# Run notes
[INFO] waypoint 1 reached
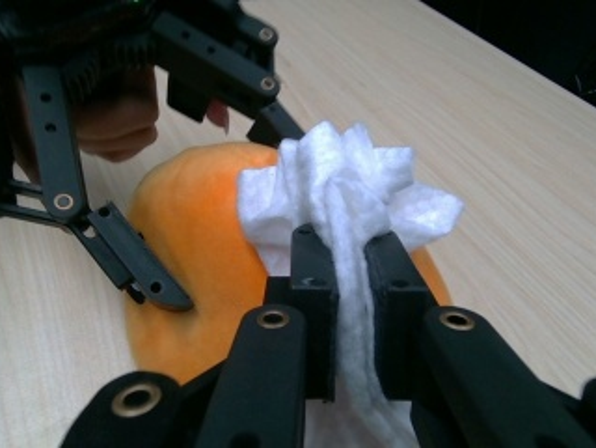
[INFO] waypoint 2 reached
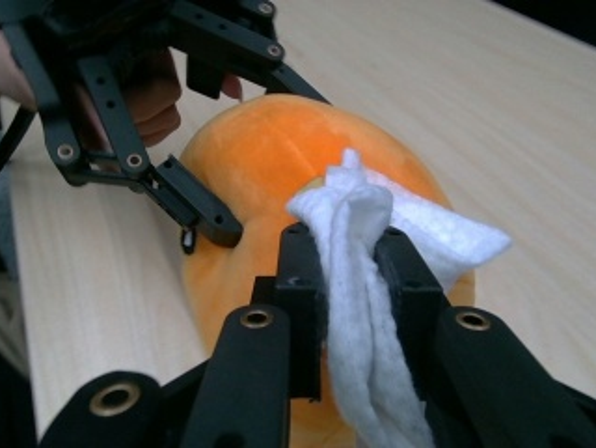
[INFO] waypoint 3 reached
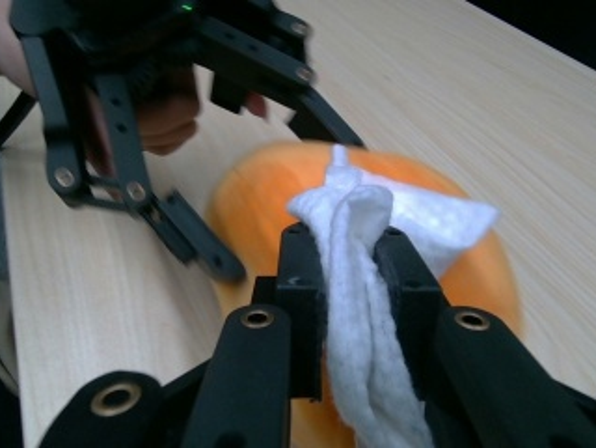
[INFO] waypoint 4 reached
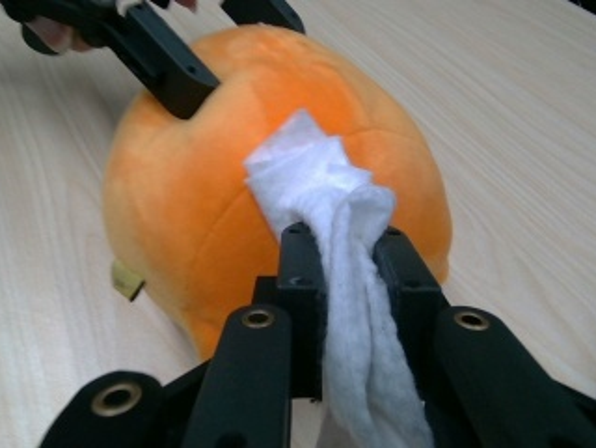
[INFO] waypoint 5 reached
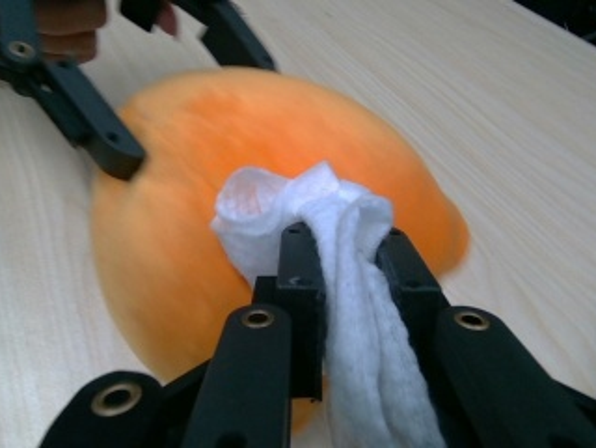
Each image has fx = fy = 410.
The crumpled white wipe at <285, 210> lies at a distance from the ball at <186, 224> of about 2.8 cm.
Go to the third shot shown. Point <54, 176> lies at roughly 13.5 cm from the camera.
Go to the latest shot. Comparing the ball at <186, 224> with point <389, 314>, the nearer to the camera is point <389, 314>.
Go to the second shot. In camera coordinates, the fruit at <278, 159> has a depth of 12.7 cm.
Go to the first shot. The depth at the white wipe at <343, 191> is 9.4 cm.
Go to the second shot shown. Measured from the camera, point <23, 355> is 29.7 cm away.
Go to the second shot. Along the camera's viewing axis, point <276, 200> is 12.1 cm out.
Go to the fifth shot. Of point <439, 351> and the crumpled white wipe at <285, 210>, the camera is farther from the crumpled white wipe at <285, 210>.
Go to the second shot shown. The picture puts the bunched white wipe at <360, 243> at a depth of 9.2 cm.
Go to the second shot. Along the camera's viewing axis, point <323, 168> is 12.2 cm out.
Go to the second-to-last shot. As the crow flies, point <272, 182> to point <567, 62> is 38.1 cm.
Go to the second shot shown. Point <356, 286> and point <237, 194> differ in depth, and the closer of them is point <356, 286>.
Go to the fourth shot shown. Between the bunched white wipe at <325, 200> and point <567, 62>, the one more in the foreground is the bunched white wipe at <325, 200>.
